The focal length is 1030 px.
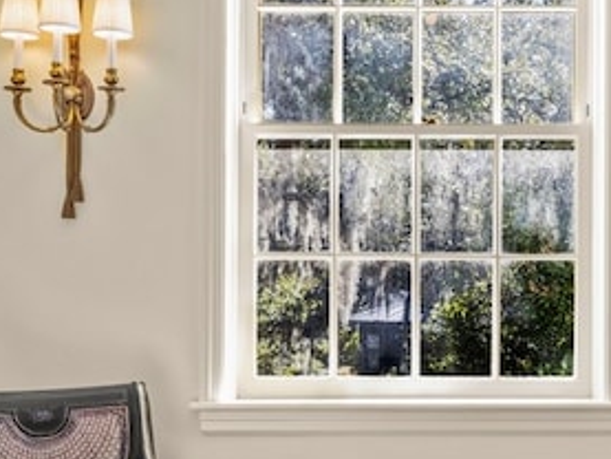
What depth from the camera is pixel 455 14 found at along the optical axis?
2962mm

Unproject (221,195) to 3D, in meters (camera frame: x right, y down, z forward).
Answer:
(-0.22, -0.09, 2.84)

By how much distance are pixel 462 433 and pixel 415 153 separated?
0.80 metres

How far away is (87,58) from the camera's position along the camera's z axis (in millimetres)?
2908

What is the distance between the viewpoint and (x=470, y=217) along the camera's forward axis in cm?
290

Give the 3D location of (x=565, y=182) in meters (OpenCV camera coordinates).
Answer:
(0.74, -0.14, 2.88)

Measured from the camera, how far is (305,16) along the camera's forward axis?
3005 millimetres

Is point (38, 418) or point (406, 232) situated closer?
point (38, 418)

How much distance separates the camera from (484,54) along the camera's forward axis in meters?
2.94

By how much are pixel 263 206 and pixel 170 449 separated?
72cm

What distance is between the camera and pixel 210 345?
110 inches

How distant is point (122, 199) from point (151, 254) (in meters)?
0.17

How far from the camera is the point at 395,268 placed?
2.92 meters

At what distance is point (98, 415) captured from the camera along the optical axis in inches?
100

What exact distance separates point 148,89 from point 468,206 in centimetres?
93

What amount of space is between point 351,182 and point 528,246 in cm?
54

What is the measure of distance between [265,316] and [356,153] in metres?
0.53

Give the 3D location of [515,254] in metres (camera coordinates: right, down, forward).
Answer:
(0.59, 0.07, 2.87)

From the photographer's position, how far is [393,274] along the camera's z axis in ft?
9.59

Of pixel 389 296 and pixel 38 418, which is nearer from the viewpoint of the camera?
pixel 38 418
